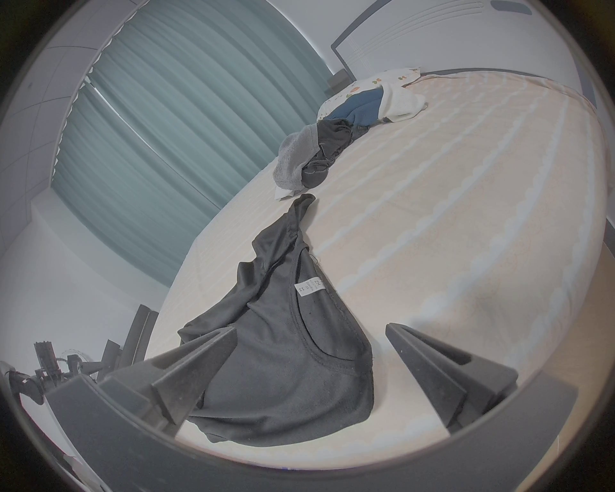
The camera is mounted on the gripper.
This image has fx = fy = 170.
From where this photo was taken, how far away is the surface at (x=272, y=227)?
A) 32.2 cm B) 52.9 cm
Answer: A)
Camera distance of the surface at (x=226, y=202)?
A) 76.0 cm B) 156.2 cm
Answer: B)
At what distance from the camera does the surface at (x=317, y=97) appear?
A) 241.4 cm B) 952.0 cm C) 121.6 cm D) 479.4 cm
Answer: C)
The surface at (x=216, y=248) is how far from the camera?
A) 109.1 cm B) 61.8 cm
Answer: B)
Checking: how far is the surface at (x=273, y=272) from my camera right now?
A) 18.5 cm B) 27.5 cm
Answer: B)
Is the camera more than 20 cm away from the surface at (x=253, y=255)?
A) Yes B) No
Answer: A)
